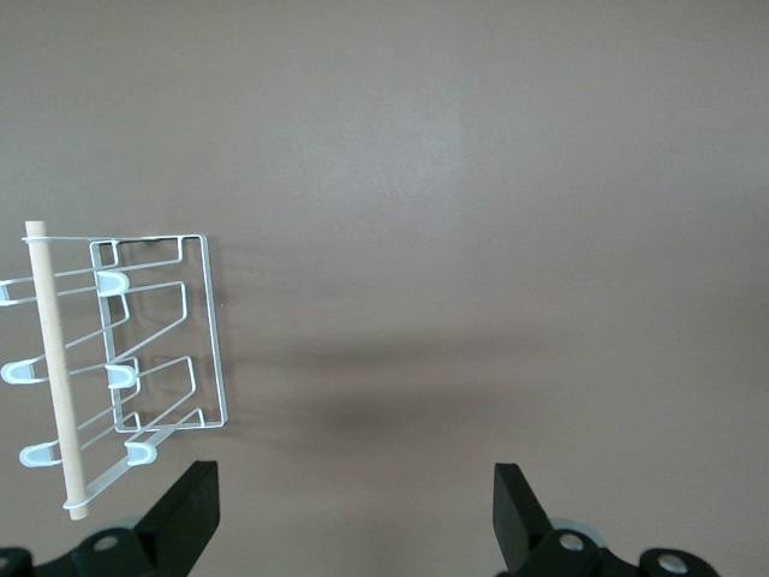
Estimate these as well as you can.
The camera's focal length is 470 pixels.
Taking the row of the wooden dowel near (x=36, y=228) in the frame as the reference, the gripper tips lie below it.
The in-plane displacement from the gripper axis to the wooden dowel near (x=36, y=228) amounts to 26.5 centimeters left and 9.5 centimeters up.
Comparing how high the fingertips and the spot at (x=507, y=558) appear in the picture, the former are higher.
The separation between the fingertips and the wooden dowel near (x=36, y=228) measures 34.8 centimeters.
